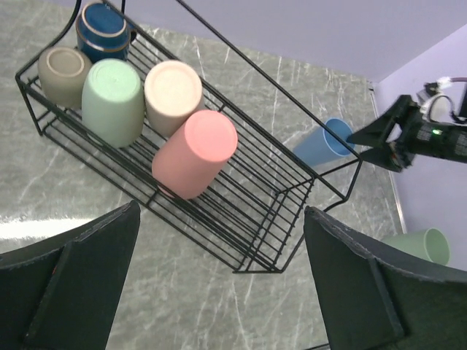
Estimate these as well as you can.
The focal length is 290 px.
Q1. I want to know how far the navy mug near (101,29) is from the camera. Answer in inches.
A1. 13.3 in

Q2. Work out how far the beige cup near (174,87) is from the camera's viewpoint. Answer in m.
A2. 0.303 m

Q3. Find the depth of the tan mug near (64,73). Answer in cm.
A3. 33.5 cm

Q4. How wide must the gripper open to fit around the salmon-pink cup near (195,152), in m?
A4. 0.066 m

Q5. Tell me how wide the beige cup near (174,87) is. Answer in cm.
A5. 7.1 cm

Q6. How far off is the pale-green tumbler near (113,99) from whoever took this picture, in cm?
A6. 29.9 cm

